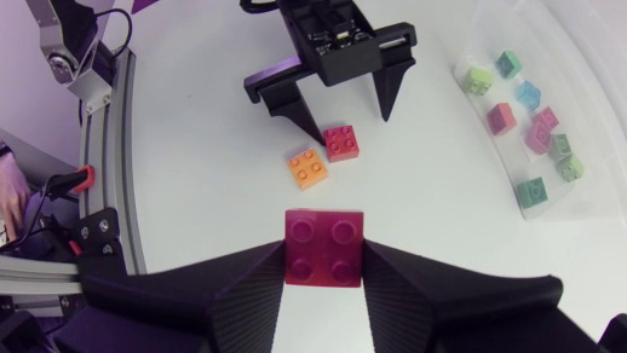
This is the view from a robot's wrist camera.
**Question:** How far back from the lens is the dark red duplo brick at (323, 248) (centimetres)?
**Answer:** Around 10.0 centimetres.

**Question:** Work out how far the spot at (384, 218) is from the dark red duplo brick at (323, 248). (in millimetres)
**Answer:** approx 193 millimetres

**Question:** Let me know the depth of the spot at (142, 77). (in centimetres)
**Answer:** It's about 35.7 centimetres away.

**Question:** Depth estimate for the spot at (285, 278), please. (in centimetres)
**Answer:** 10.1 centimetres.

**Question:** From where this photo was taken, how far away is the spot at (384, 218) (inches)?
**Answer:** The camera is 11.0 inches from the spot at (384, 218).

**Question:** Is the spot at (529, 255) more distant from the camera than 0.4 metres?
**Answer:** no

